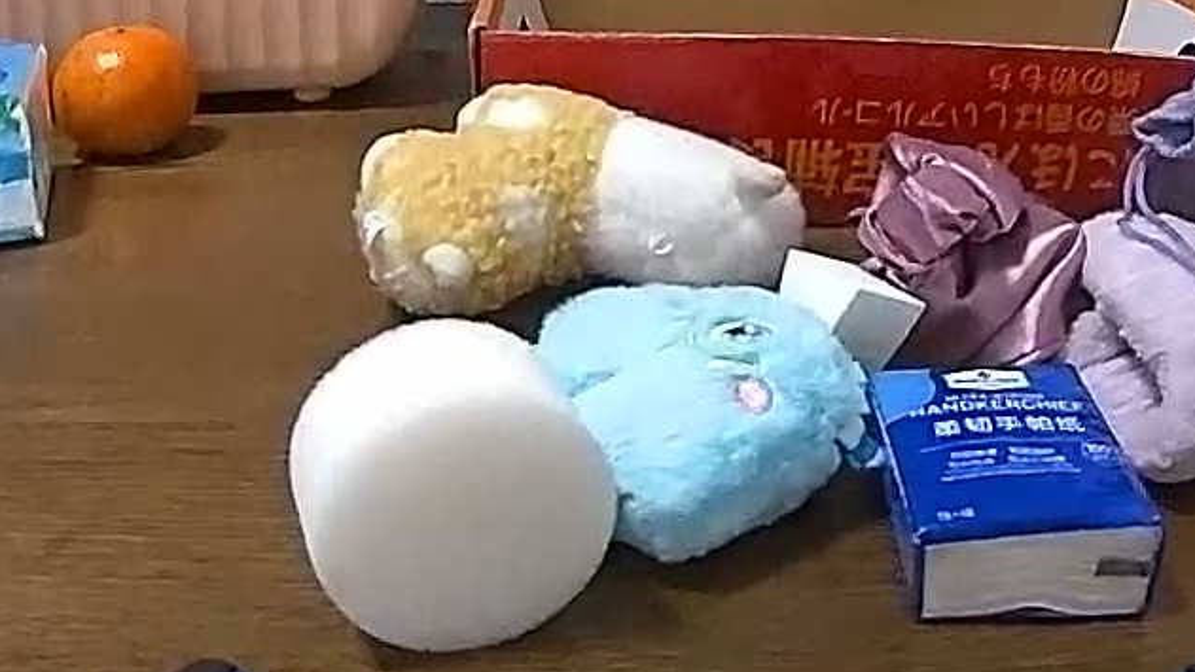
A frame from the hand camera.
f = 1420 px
1. A point further along the ray from the blue tissue pack at (1023,508) past the white foam puck at (455,498) lies on which side of the white foam puck at (455,498), right or left?
left
2. Pulled directly away from the camera, would the yellow plush at (550,192) lead the way ahead of the blue tissue pack at (1023,508)?
yes
3. Which way would a fan aimed from the blue tissue pack at (1023,508) at the white foam puck at (455,498) push the air, left or right as seen by the camera?
left
4. Would the blue tissue pack at (1023,508) need a longer hook than the yellow plush at (550,192) to pull it in to the camera?
no
5. If each half of the frame held a separate inventory, which half's inventory, left or right, would contain the red cardboard box at (802,63)?
right
